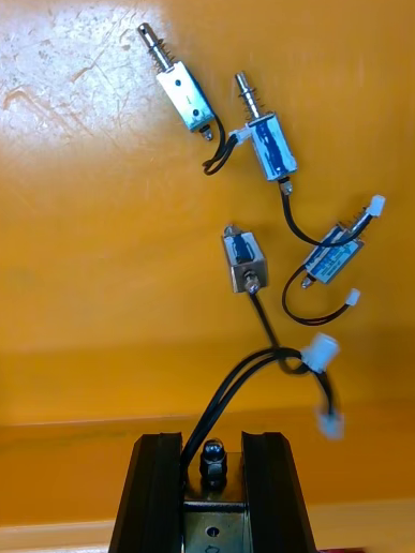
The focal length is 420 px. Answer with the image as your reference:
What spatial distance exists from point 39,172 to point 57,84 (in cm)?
4.4

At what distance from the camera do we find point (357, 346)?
0.826 feet

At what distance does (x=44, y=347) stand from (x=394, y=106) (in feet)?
0.759

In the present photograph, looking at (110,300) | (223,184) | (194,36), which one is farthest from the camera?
(110,300)

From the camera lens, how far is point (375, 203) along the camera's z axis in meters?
0.208

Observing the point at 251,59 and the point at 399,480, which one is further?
the point at 399,480

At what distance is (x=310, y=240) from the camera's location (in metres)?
0.219

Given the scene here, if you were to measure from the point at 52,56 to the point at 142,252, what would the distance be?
105 mm

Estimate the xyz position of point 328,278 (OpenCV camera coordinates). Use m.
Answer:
(0.062, 0.001, 0.217)

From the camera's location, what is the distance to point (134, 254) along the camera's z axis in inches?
9.03

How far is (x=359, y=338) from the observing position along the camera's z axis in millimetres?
250

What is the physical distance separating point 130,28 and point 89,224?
0.098 meters

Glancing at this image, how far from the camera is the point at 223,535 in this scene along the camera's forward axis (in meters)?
0.093

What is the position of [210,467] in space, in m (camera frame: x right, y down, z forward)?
(0.001, 0.043, 0.097)

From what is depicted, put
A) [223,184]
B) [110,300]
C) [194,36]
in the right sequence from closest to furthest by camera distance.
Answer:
[194,36], [223,184], [110,300]

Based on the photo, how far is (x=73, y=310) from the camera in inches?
9.49

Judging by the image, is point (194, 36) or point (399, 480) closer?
point (194, 36)

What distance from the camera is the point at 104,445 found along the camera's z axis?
256 mm

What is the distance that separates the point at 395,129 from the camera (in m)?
0.205

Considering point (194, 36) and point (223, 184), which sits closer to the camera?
point (194, 36)

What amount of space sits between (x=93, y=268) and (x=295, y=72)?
5.71 inches

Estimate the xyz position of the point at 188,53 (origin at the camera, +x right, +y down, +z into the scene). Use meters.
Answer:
(-0.009, -0.106, 0.192)

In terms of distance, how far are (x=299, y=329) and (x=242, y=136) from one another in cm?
11.6
